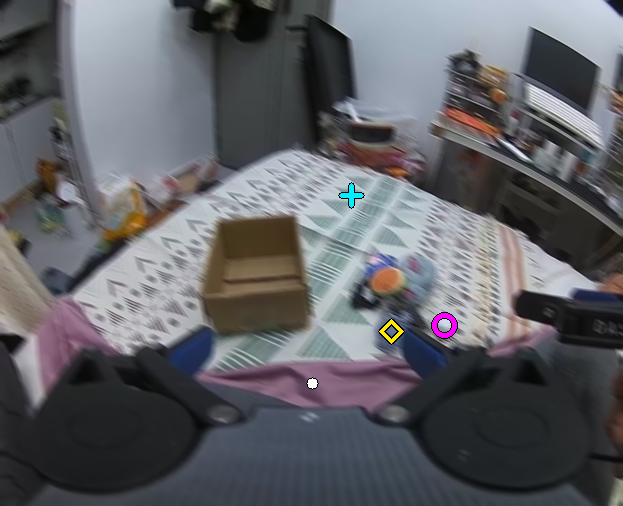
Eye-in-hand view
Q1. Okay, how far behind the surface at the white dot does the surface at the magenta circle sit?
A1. Approx. 7.4 centimeters.

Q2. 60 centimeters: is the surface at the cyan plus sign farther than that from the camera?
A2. Yes.

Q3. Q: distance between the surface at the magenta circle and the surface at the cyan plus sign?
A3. Approx. 46.8 centimeters.

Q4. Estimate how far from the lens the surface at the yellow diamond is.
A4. Approx. 42.4 centimeters.

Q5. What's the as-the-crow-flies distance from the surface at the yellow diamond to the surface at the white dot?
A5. Approx. 14.7 centimeters.

